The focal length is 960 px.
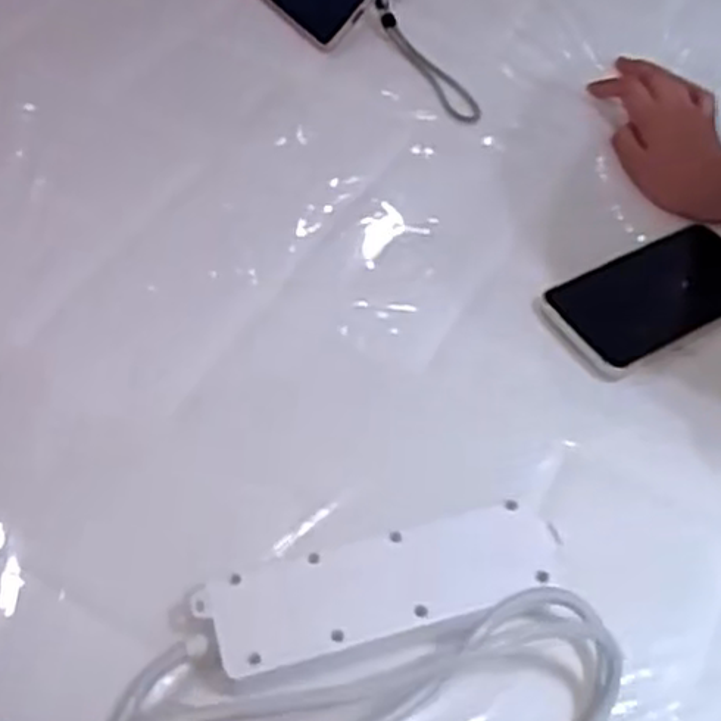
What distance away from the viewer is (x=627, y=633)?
1.682 ft

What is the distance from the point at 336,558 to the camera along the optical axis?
496mm

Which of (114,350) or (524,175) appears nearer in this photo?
(114,350)

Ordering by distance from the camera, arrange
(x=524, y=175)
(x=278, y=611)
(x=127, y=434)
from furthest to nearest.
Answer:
1. (x=524, y=175)
2. (x=127, y=434)
3. (x=278, y=611)

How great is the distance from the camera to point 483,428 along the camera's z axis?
57.5cm

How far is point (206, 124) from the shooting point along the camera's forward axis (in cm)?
75.4

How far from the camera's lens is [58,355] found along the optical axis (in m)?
0.612

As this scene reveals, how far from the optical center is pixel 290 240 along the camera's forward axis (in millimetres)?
672

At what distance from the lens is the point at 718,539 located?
550mm

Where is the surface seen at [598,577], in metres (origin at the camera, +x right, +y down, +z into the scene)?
(0.126, 0.114, 0.530)

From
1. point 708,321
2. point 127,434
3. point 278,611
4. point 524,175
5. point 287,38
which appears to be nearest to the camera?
point 278,611

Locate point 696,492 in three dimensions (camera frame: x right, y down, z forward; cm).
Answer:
(19.2, 7.3, 56.7)

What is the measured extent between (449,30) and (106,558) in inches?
21.05

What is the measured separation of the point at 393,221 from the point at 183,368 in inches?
7.34

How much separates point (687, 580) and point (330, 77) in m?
0.468

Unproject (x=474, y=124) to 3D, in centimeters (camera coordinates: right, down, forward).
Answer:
(8.9, -18.6, 74.0)

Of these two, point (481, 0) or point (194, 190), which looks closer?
point (194, 190)

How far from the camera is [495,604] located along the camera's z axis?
486 millimetres

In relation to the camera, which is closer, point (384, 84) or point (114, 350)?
point (114, 350)

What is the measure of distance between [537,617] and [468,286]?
0.235 metres

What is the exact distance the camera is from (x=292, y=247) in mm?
670

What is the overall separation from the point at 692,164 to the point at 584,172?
80 mm

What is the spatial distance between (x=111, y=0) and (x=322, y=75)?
0.234 metres
